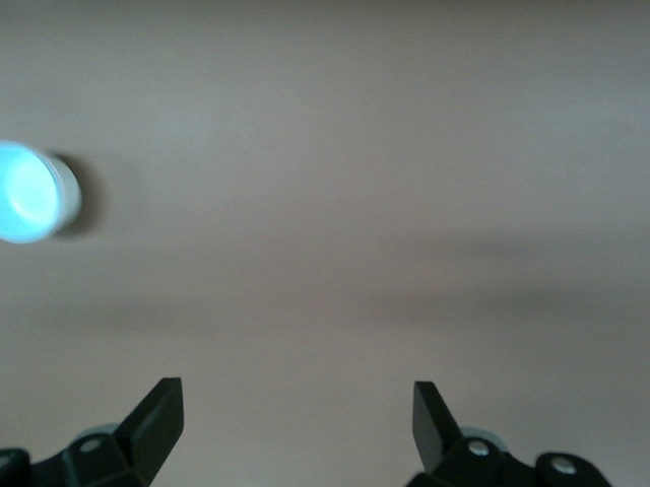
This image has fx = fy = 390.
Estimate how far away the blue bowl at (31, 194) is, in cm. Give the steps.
Actual span ≈ 11.4 cm
Opposite edges: (41, 152), (41, 239)
Span in pixels = 239 − 152 = 87 px
Depth = focal length × actual span ÷ span in pixels = 390 × 11.4 ÷ 87 = 51.1 cm
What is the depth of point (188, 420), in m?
0.61
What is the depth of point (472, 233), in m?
0.52
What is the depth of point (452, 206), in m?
0.52
